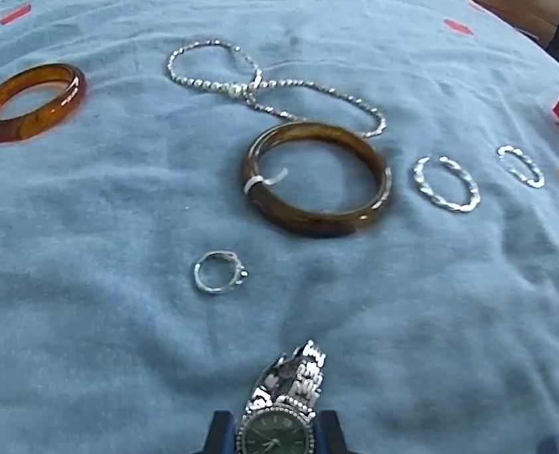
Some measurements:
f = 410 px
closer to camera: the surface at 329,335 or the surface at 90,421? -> The surface at 90,421.
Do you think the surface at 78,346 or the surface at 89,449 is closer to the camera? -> The surface at 89,449.
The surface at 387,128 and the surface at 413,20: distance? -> 12.0 inches.
